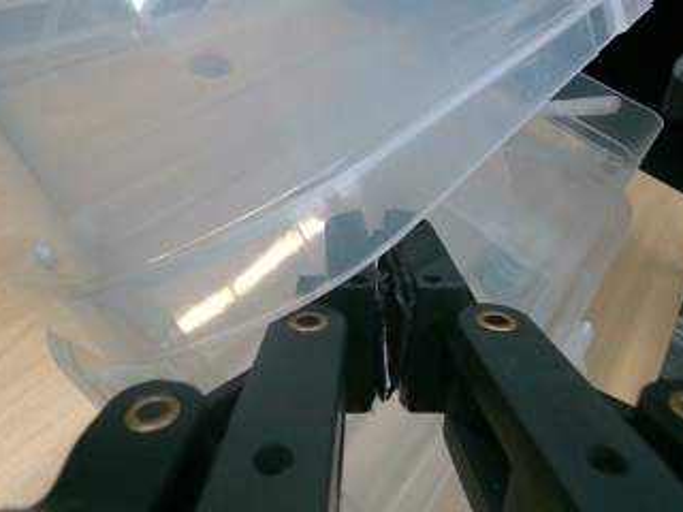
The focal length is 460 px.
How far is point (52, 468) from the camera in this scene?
24.5cm

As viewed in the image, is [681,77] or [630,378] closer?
[681,77]

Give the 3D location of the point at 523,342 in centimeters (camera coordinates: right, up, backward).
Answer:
(2.8, -1.3, -7.1)

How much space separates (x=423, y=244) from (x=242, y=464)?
0.064 metres

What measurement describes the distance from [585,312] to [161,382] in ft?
1.273

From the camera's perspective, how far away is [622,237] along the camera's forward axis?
444 mm

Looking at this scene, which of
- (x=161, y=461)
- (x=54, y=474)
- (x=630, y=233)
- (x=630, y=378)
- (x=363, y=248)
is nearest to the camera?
(x=161, y=461)

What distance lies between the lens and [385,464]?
277mm

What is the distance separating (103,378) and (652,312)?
425mm

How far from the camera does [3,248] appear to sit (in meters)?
0.316

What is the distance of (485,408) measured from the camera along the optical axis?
65 millimetres

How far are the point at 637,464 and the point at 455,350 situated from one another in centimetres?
3.1

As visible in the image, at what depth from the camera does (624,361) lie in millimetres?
356

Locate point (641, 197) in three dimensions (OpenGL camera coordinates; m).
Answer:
(0.322, 0.063, -0.496)

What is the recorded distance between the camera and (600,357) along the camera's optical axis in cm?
35.3

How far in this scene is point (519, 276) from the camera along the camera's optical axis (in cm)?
37.2

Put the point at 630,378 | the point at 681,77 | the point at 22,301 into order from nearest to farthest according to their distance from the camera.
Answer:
1. the point at 681,77
2. the point at 22,301
3. the point at 630,378

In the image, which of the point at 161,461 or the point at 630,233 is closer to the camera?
the point at 161,461

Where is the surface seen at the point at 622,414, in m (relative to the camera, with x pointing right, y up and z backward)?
(0.038, -0.021, -0.062)

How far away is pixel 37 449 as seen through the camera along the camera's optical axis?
0.249m

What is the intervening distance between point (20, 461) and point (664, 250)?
539 mm

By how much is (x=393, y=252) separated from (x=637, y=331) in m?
0.364

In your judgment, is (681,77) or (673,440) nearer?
(673,440)
